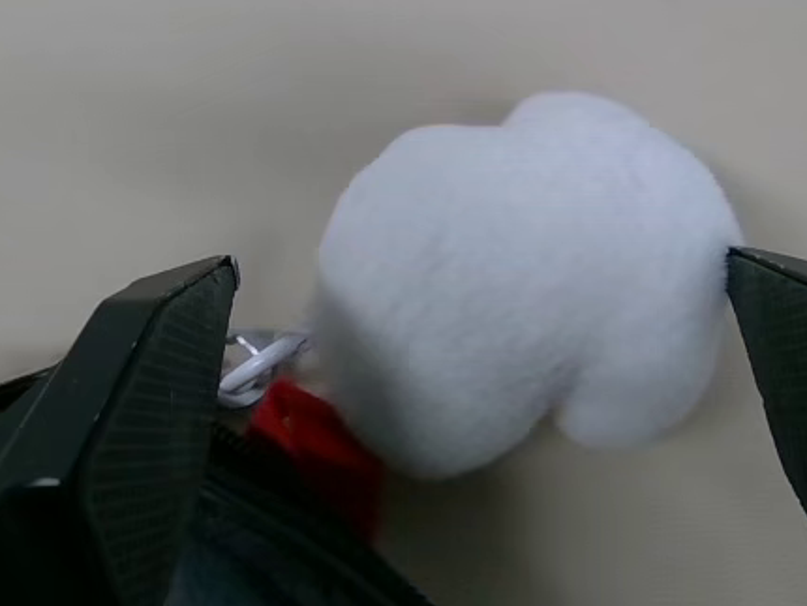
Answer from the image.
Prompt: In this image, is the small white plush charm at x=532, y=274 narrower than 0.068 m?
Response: Yes.

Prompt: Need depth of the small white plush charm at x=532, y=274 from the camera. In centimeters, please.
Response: 9.2 cm.

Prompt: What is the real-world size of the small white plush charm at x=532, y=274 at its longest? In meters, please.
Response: 0.061 m.

